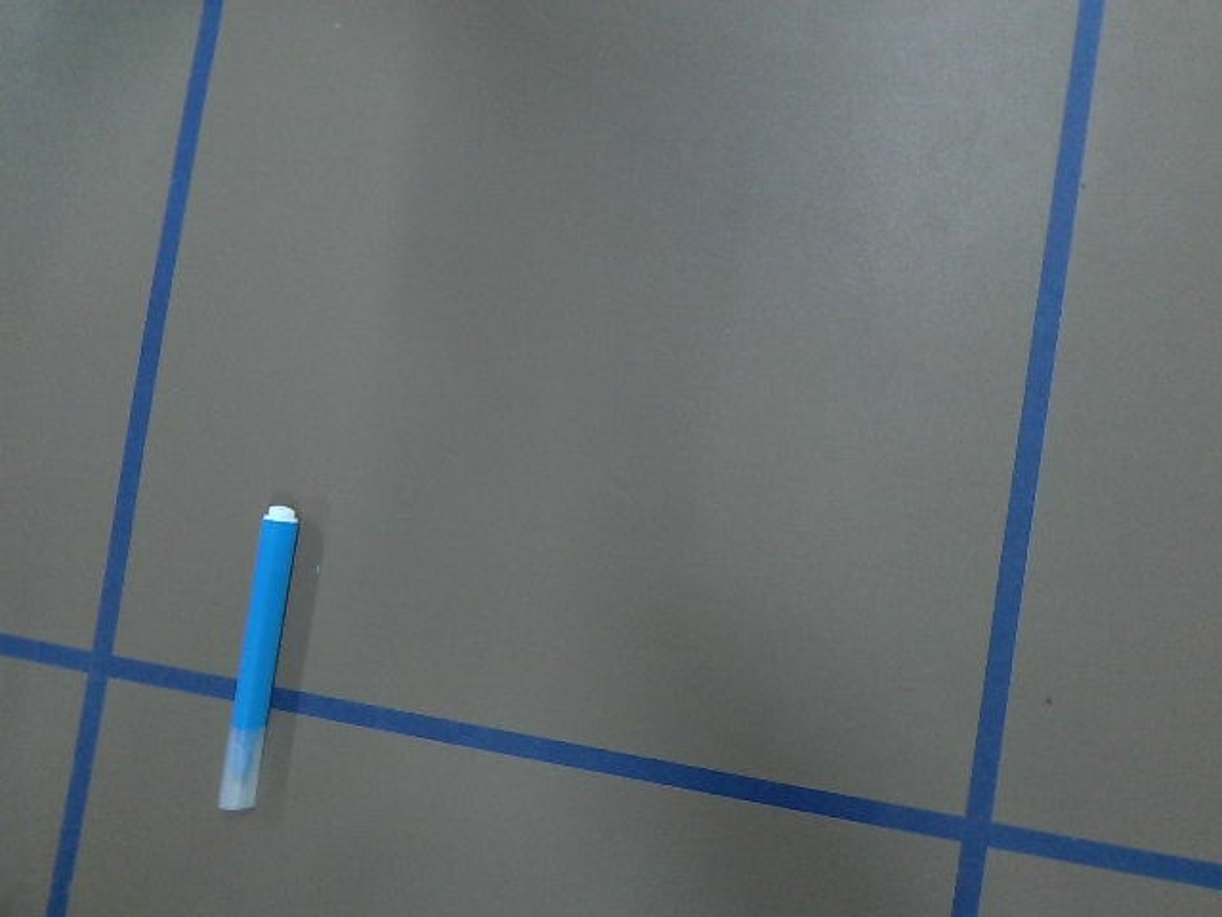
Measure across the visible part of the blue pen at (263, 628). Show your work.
Actual size ~ 13.5 cm
Opposite edges: (235, 809), (283, 507)
Size in pixels = sqrt((283 - 235)**2 + (809 - 507)**2) = 306 px
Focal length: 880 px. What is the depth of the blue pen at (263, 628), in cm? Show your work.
Distance from the camera = focal length * actual size / size in pixels = 880 * 13.5 / 306 = 38.8 cm
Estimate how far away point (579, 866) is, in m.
0.377
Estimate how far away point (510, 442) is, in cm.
39.4
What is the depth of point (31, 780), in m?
0.410
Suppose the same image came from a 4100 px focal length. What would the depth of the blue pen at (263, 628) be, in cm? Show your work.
Distance from the camera = focal length * actual size / size in pixels = 4100 * 13.5 / 306 = 180.9 cm
